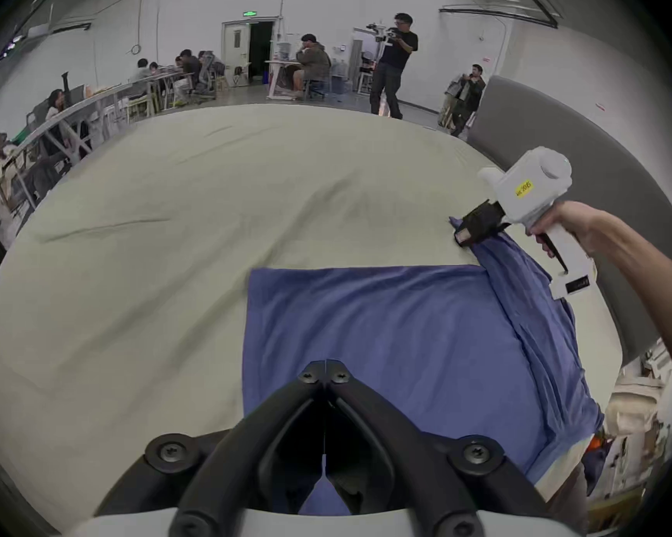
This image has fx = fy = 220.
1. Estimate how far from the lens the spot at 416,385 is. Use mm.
That's 195 mm.
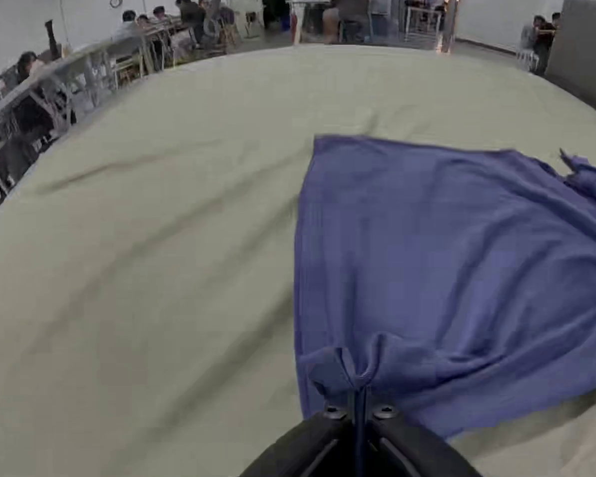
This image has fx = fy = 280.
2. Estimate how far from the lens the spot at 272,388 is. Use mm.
That's 165 mm.
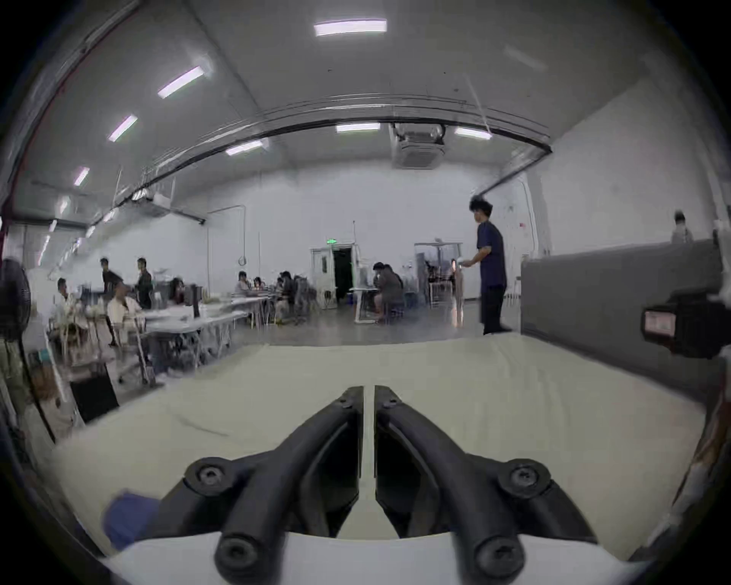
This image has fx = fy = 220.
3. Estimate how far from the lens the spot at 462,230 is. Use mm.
That's 7067 mm.
